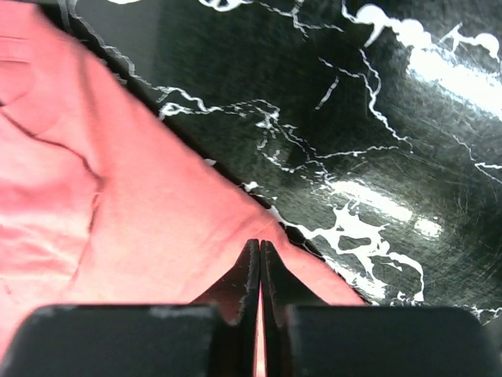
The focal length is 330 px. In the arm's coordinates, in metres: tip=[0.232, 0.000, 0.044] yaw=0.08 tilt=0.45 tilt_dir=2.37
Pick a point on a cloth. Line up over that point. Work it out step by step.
Cloth: pixel (117, 194)
Going straight down, the gripper lands at: (280, 208)
Offset right in the picture ≈ -0.103 m
Offset up in the picture ≈ -0.004 m
Picture right, in the arm's axes = (cos(yaw), sin(yaw)) = (cos(0.08), sin(0.08)) = (0.997, 0.080)
Picture up, in the arm's axes = (-sin(yaw), cos(yaw)) = (-0.080, 0.997)
Move = offset right × picture right + offset up × picture up = -0.103 × (0.997, 0.080) + (-0.004) × (-0.080, 0.997) = (-0.102, -0.012) m
Target = tip + move = (0.232, 0.000) + (-0.102, -0.012) = (0.130, -0.012) m
Distance to move = √((-0.102)² + (-0.012)²) = 0.103 m
Lined up before moving (within 0.02 m)? 0.103 ≥ 0.02, so no
